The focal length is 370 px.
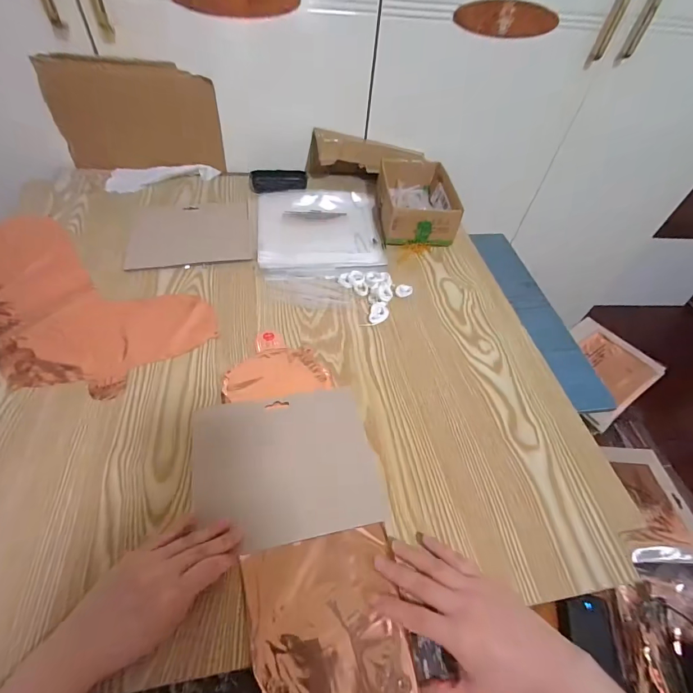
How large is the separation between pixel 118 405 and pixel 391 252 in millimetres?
483

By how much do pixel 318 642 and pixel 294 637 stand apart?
0.021 m

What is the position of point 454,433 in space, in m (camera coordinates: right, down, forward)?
(0.131, 0.106, 0.452)

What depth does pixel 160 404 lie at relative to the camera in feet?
1.460

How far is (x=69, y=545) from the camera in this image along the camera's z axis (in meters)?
0.350

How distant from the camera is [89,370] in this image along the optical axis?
469 millimetres

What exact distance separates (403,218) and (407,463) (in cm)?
41.1

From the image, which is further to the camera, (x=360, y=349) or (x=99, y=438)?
(x=360, y=349)

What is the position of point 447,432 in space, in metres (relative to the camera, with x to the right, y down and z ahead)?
(0.122, 0.104, 0.451)

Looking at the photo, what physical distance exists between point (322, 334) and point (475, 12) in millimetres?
659

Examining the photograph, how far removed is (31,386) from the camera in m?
0.447

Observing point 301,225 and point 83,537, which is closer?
point 83,537

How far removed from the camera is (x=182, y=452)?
41.1 cm

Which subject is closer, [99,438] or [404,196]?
[99,438]

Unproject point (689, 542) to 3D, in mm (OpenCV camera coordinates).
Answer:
(556, 318, 606)

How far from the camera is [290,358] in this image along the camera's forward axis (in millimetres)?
496

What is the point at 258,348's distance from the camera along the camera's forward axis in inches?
19.98

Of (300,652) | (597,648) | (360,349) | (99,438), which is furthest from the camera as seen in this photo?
(597,648)

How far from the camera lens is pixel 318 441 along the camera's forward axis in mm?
425

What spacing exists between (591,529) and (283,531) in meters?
0.322

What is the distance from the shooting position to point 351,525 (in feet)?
1.228

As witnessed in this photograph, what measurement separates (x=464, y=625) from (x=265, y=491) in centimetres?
21.4

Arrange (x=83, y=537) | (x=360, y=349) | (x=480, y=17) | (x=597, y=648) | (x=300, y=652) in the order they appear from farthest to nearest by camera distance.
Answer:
1. (x=480, y=17)
2. (x=597, y=648)
3. (x=360, y=349)
4. (x=83, y=537)
5. (x=300, y=652)
